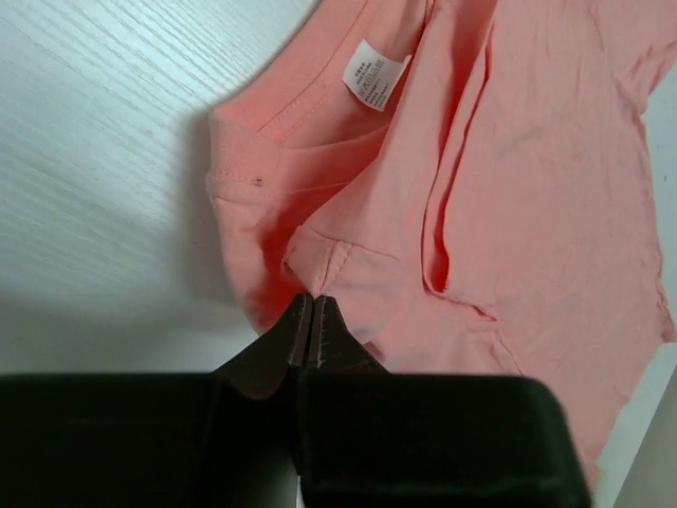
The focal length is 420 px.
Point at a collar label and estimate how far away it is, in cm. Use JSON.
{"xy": [373, 73], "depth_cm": 20.1}
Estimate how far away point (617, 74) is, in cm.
34.0
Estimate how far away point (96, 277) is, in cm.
15.7
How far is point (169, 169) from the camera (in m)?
0.162
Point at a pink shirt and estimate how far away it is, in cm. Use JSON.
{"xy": [550, 192], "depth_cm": 32.5}
